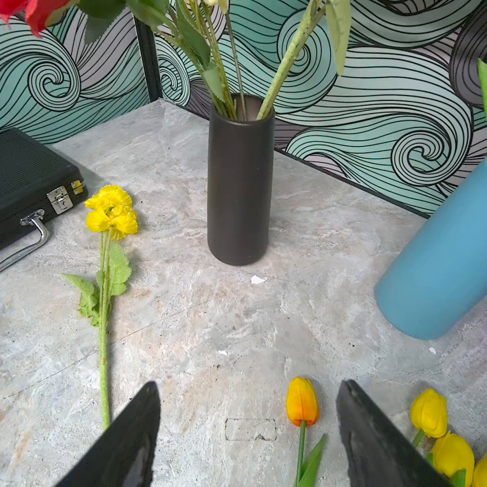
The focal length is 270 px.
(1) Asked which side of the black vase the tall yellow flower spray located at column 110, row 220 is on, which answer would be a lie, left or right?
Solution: right
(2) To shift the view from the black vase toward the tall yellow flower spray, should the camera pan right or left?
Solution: left
